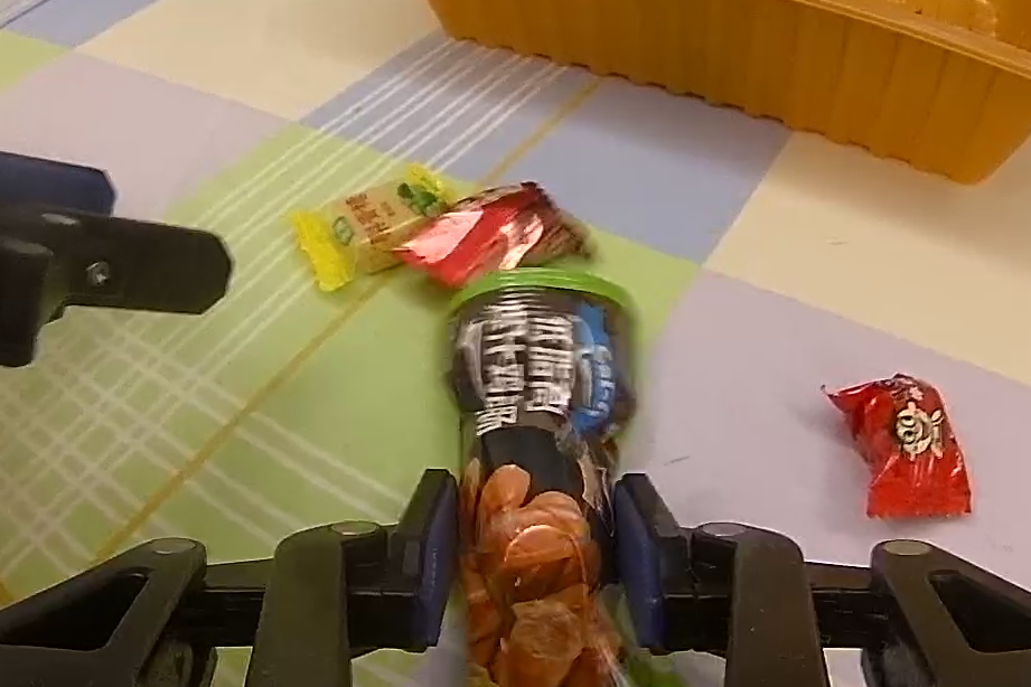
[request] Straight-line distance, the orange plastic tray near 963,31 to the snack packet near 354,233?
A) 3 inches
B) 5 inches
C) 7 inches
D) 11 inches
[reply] C) 7 inches
